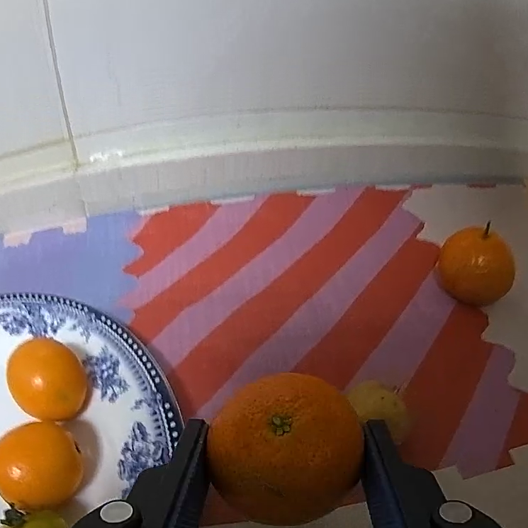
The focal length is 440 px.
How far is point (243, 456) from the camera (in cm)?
9.5
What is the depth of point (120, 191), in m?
0.25
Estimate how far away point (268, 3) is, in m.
0.20
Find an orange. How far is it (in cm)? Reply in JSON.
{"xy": [283, 444], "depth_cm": 9.5}
